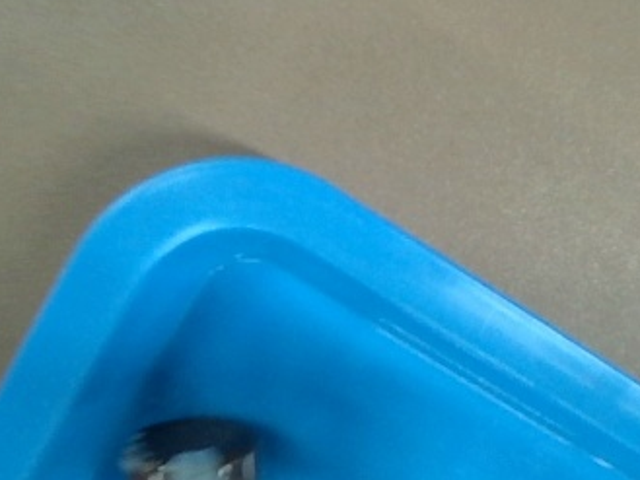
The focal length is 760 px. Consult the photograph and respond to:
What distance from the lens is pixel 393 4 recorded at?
0.174 metres

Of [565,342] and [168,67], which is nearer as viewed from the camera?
[565,342]

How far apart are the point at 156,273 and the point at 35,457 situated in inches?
1.79

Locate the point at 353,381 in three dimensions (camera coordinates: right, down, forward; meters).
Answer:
(0.008, 0.035, 0.182)

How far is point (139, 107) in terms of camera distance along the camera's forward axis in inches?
6.91

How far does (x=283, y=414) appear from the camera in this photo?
182 millimetres

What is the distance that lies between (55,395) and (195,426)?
35 mm

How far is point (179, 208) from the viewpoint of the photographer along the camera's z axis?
14.7 centimetres

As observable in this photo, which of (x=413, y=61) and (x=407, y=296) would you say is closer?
(x=407, y=296)

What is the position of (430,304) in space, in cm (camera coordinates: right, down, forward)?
(2.3, 1.3, 15.3)

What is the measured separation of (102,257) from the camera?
0.147 metres

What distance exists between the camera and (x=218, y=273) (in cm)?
17.6

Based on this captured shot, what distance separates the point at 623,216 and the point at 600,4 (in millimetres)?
49

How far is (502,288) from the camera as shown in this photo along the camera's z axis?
182mm

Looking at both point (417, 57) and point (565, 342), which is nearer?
point (565, 342)

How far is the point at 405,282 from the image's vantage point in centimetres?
15.2

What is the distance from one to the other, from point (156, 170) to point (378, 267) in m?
0.059

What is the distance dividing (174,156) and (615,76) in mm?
103

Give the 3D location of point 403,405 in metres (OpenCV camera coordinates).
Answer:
(0.021, 0.041, 0.183)

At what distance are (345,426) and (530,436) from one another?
0.048 m

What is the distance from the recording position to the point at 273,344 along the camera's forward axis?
180 millimetres
